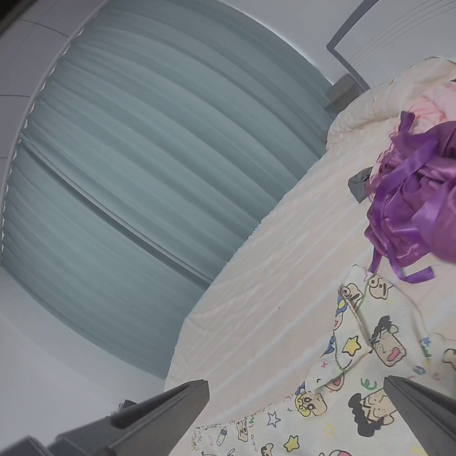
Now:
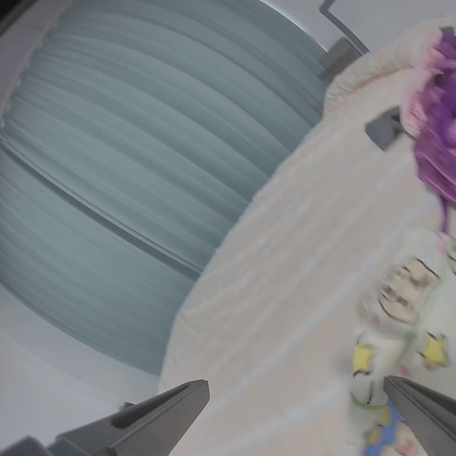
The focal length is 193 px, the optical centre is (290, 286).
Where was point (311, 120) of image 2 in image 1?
[316, 149]
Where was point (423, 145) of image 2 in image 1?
[370, 213]
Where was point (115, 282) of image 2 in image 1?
[128, 284]
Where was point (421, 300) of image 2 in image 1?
[353, 306]
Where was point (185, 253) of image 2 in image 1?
[196, 263]
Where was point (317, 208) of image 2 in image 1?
[309, 242]
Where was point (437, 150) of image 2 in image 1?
[378, 217]
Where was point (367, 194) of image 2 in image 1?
[341, 237]
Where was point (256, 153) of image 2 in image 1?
[266, 178]
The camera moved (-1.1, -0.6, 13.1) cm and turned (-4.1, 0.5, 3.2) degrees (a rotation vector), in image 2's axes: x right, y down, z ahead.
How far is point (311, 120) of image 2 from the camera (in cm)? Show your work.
Match in image 1: (316, 149)
Lens distortion: too large to triangulate
Depth by eye ≈ 100.7 cm
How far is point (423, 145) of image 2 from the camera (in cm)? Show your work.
Match in image 1: (370, 213)
Lens distortion: too large to triangulate
Depth by eye ≈ 13.0 cm
